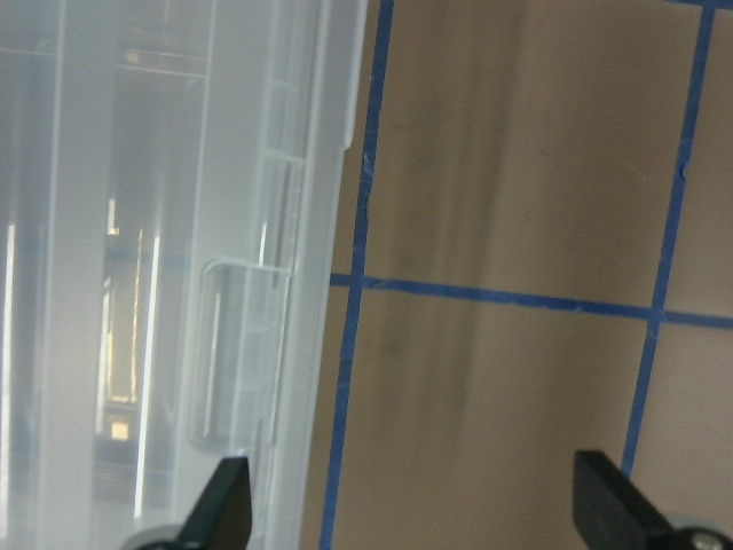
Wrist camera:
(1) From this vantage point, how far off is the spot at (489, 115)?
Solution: 39.7 centimetres
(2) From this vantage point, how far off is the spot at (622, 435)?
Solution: 43.3 centimetres
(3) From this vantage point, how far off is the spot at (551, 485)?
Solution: 43.8 centimetres
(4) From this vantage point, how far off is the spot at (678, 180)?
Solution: 40.5 centimetres
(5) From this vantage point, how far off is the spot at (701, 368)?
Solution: 42.6 centimetres
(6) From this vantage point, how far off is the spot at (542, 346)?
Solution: 42.2 centimetres
